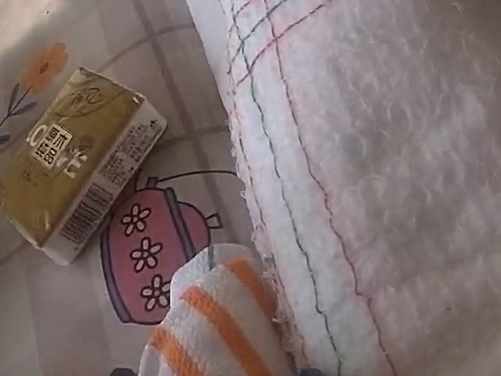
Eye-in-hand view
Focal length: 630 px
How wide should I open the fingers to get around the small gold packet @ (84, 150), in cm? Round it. 7 centimetres
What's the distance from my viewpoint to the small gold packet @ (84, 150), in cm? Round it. 25 centimetres
